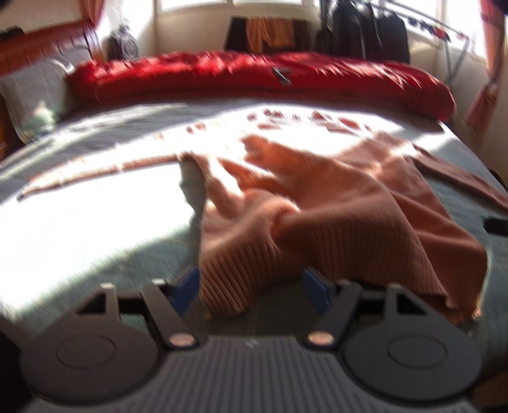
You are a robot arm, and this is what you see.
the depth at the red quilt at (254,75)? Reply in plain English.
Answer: It's roughly 745mm from the lens.
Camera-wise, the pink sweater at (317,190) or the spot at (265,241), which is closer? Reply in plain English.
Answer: The spot at (265,241) is closest.
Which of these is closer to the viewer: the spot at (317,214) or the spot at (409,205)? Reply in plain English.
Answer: The spot at (317,214), I think.
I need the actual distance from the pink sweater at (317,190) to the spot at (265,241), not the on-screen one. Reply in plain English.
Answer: Looks like 128mm.
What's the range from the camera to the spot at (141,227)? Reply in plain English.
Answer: 294mm from the camera.
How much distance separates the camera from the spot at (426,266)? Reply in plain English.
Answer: 183mm, roughly.
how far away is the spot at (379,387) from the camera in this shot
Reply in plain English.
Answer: That's 39mm.
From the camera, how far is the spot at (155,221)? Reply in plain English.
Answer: Around 305mm.
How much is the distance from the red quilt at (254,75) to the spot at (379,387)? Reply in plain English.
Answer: I get 887mm.
